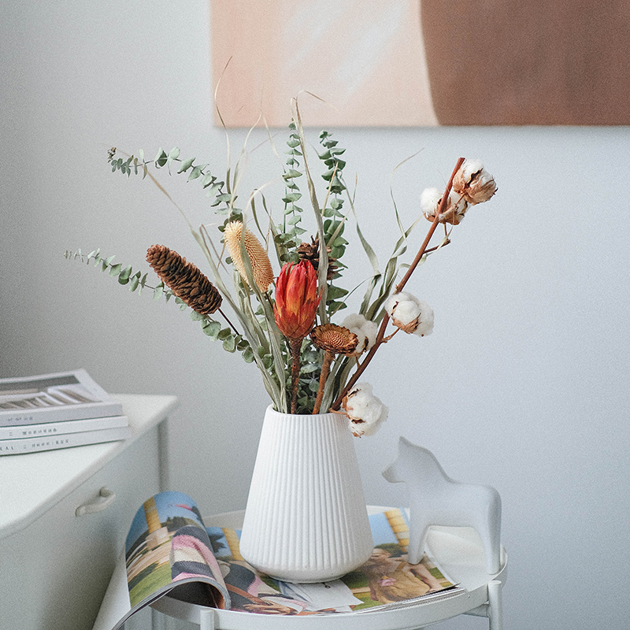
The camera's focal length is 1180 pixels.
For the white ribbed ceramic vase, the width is 14 centimetres.
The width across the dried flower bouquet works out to 45 centimetres.
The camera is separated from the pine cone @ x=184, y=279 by 137 centimetres.
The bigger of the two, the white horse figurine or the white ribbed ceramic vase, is the white ribbed ceramic vase.
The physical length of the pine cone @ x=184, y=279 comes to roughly 11 centimetres.
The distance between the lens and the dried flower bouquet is 135 centimetres.
